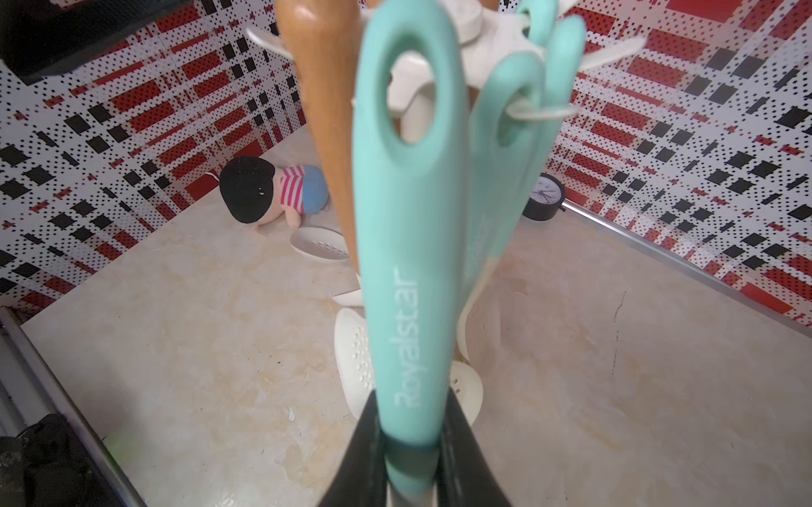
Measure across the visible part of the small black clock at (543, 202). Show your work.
Real size ≈ 9.3 cm
Edges: (535, 220), (556, 179)
Size in pixels = √((556 − 535)² + (220 − 179)²) = 46 px
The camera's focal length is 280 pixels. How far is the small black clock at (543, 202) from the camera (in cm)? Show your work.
Distance = focal length × real size ÷ size in pixels = 280 × 9.3 ÷ 46 = 56.6 cm
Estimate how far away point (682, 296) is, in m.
0.49
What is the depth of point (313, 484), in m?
0.35
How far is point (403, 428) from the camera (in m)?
0.07
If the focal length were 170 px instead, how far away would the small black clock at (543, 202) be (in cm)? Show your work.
Distance = focal length × real size ÷ size in pixels = 170 × 9.3 ÷ 46 = 34.4 cm
